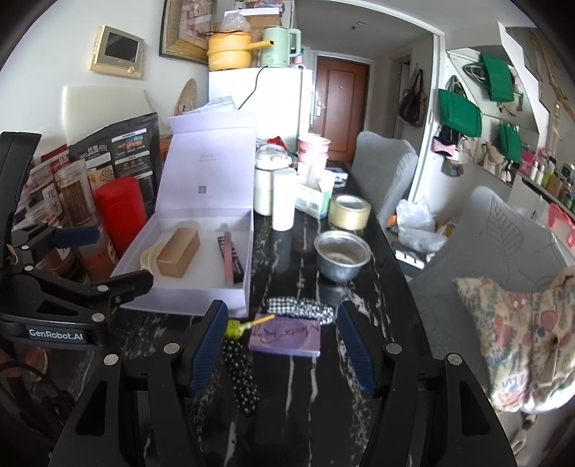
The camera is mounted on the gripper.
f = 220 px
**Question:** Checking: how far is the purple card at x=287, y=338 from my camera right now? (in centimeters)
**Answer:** around 26.6 centimeters

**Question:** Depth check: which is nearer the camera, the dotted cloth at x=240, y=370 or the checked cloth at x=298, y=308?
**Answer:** the dotted cloth

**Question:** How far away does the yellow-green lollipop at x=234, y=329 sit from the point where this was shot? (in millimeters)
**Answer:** around 262 millimeters

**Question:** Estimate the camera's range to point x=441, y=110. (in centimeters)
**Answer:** around 115.7 centimeters

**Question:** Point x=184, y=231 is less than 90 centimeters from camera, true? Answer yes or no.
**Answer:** yes

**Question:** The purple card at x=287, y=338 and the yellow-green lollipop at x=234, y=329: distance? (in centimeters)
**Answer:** around 6.9 centimeters

